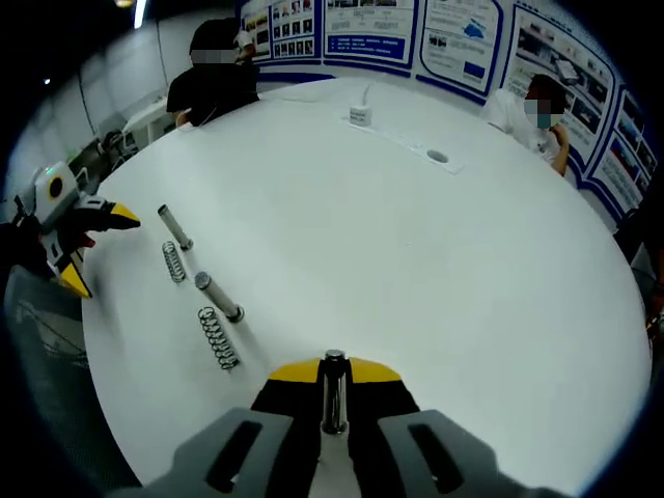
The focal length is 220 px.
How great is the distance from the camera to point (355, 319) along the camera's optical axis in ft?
0.534

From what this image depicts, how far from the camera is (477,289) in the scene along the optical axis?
0.582 ft

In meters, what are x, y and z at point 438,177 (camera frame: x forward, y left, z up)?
(0.280, -0.150, 0.115)

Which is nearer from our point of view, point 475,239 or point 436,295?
point 436,295

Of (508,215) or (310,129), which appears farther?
(310,129)

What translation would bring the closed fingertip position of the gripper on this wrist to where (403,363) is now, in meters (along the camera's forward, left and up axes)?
(0.017, -0.046, -0.017)

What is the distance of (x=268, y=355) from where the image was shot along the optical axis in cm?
14.4

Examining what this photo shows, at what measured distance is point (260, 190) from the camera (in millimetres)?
251

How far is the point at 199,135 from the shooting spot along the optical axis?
39.4 cm

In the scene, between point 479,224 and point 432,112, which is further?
point 432,112

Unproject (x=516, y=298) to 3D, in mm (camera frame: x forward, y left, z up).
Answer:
(170, -191, -44)

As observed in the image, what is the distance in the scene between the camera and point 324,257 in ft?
0.640

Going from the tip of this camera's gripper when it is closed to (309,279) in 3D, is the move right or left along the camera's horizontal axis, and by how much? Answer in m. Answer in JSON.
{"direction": "left", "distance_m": 0.026}

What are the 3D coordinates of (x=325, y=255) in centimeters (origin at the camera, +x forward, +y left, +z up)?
(19.6, 0.9, 0.1)

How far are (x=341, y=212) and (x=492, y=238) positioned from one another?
187 mm

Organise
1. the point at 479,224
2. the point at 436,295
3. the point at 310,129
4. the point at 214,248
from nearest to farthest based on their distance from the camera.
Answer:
the point at 436,295 → the point at 214,248 → the point at 479,224 → the point at 310,129

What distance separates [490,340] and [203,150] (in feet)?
1.707

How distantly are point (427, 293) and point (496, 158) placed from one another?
432 millimetres

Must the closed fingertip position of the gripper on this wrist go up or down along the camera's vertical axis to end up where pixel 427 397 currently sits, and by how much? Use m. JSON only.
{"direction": "down", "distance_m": 0.042}

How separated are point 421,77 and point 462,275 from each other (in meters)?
2.179

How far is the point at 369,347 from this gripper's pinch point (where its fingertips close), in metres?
0.033

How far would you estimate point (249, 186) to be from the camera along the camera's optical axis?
0.844 ft

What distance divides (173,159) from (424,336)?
20.43 inches

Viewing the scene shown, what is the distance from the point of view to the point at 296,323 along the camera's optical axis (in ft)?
0.525

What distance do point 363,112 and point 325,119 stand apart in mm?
92

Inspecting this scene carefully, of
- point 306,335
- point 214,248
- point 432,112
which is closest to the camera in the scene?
point 306,335

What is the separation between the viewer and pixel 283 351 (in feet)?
0.481
